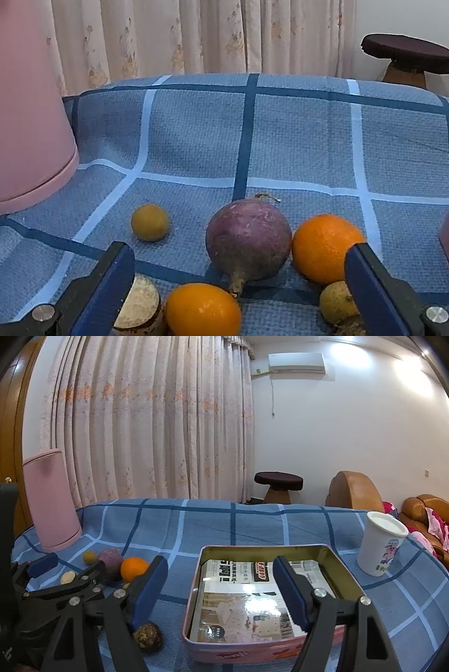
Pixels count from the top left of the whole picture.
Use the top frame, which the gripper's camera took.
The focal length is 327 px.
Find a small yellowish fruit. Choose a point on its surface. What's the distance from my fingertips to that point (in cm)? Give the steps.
Where the fingertips would meet: at (236, 244), depth ≈ 13.1 cm
Small yellowish fruit: at (149, 221), depth ≈ 21.6 cm
Forward = object depth - fingertip depth = 21.6 - 13.1 = 8.5 cm
Right of the fingertips ≈ -6.0 cm
Down from the fingertips ≈ 0.8 cm
Total distance = √(forward² + right² + down²) = √(8.5² + (-6.0)² + 0.8²) = 10.4 cm
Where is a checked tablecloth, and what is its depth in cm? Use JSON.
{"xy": [340, 134], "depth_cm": 29.6}
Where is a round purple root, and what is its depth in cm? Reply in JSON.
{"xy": [248, 246], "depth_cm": 16.9}
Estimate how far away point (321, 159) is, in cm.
28.7
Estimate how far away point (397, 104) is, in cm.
29.7
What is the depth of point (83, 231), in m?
0.225
